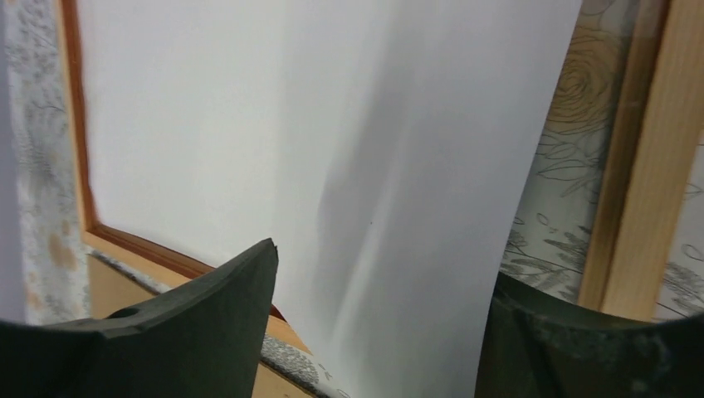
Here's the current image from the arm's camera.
The distance from the gripper fingertips to the white sheet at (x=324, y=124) is what in cm?
7.7 cm.
